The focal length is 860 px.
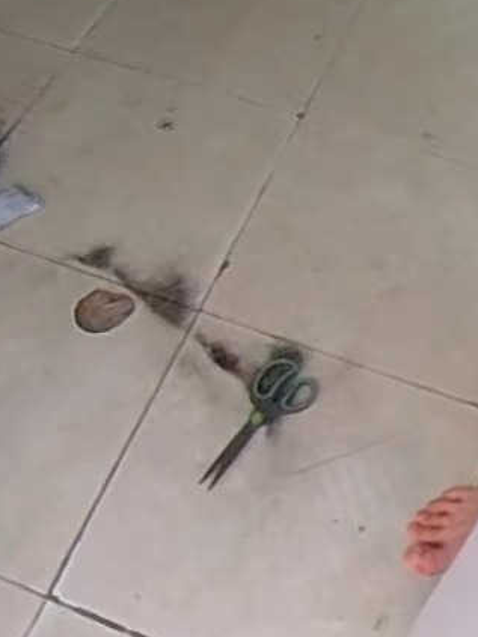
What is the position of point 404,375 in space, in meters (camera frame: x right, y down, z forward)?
(0.210, 0.072, 1.086)

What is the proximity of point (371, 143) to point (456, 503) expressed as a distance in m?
0.58

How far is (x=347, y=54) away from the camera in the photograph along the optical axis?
1.42 m

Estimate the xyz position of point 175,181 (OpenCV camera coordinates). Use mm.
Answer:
(-92, -200, 1249)

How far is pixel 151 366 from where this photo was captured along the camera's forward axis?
3.546ft

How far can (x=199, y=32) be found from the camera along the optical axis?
146.9 cm

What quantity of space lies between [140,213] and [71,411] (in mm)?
318

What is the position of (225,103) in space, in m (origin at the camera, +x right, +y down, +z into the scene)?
(-0.021, -0.340, 1.347)

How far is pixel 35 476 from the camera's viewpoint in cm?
99.8

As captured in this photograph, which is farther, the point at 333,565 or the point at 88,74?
the point at 88,74

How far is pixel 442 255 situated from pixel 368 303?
0.448 ft

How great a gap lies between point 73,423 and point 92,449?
0.05 metres

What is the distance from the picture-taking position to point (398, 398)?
1.07m

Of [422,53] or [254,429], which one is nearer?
[254,429]

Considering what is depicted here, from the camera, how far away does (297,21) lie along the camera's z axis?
1.47 meters

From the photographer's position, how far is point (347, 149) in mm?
1295

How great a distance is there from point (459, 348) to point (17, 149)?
69.5cm

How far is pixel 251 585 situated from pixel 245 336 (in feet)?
1.04

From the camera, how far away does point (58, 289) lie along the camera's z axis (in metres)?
1.15

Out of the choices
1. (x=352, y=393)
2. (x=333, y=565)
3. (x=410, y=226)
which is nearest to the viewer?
(x=333, y=565)

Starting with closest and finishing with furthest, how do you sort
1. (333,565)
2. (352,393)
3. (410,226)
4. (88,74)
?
(333,565) → (352,393) → (410,226) → (88,74)

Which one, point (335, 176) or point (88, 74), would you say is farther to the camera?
point (88, 74)

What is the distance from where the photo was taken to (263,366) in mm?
1075
